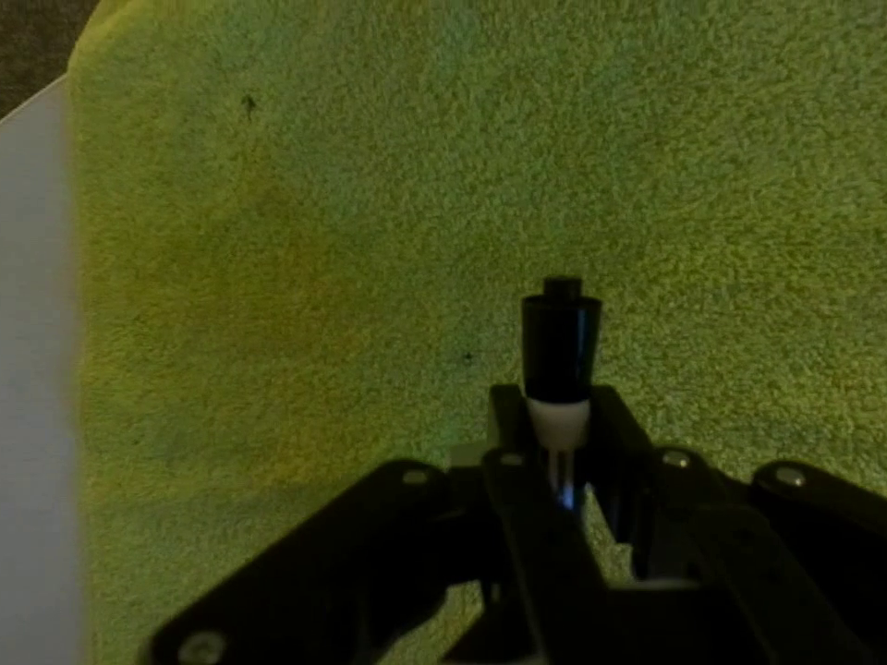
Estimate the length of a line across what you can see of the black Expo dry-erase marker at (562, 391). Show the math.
Physical size ~ 1.5 cm
Opposite edges: (525, 387), (589, 394)
Size in pixels = sqrt((589 - 525)**2 + (394 - 387)**2) = 64 px
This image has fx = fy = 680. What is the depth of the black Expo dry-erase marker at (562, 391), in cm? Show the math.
Depth = focal length * physical size / size in pixels = 680 * 1.5 / 64 = 15.9 cm
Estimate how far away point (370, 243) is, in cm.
22.6
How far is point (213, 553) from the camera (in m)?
0.27
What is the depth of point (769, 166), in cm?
18.6
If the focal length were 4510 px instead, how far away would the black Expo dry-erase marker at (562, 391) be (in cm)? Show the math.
Depth = focal length * physical size / size in pixels = 4510 * 1.5 / 64 = 105.7 cm
